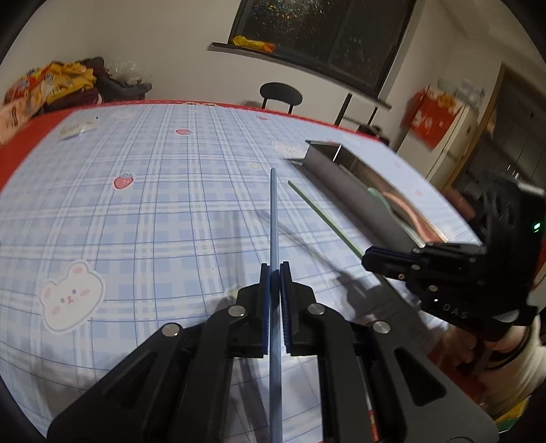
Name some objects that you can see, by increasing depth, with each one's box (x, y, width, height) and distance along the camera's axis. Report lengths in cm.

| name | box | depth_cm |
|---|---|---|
| yellow snack bag | [232, 35, 43, 18] | 86.8 |
| black chair | [260, 82, 43, 32] | 103.6 |
| red cloth | [403, 87, 59, 62] | 132.3 |

